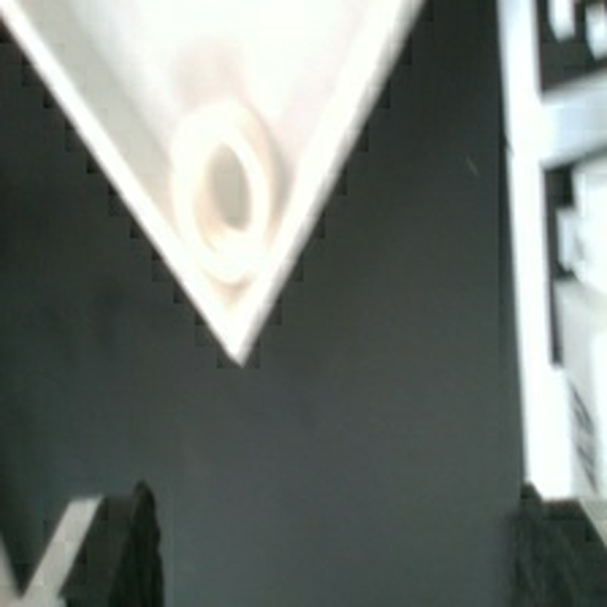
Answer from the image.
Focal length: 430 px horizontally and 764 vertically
the white strip at (532, 258) depth: 171 mm
the white strip at (532, 258) / the spot at (264, 139) distance: 110 mm
the round socket at (223, 193) range from camera: 179 mm
sensor-to-spot at (264, 139) distance: 172 mm
deeper object, the spot at (228, 448) vs the spot at (242, 185): The spot at (228, 448)
depth reading for the spot at (383, 310): 186 mm
